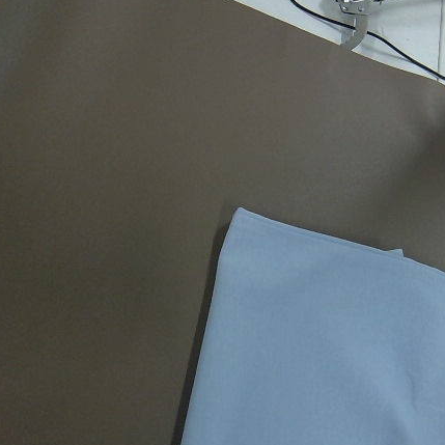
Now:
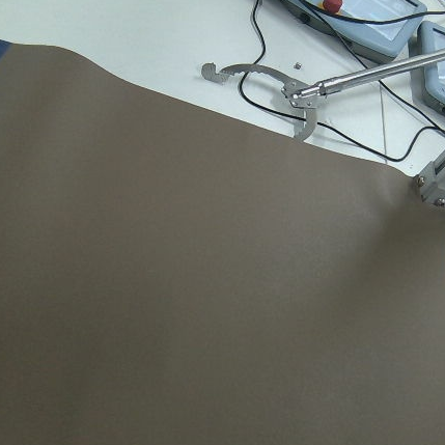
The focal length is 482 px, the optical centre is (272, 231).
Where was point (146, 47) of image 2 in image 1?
out of view
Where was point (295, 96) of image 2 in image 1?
[345, 1]
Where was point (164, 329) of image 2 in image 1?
[187, 229]
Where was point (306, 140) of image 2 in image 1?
[354, 49]
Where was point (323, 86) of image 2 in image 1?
out of view
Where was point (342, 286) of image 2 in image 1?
[370, 204]
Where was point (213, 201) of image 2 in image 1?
[245, 106]
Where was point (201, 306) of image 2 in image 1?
[225, 211]
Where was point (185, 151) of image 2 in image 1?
[220, 51]
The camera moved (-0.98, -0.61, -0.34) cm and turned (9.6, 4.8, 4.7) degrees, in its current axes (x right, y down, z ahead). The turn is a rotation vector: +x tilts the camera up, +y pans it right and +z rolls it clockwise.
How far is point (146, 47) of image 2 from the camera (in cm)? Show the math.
Same point in image 1: out of view, so can't triangulate
Estimated depth ≈ 59.0 cm
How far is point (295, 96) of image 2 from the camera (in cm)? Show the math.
Same point in image 1: (345, 1)
Lens distortion: small
Without the rotation = (345, 1) rotated by (-9.6, -4.8, -4.7) degrees = (286, 92)
Disparity in x = 286 − 295 = -9 px, too small to triangulate
Estimated depth ≈ 60.7 cm
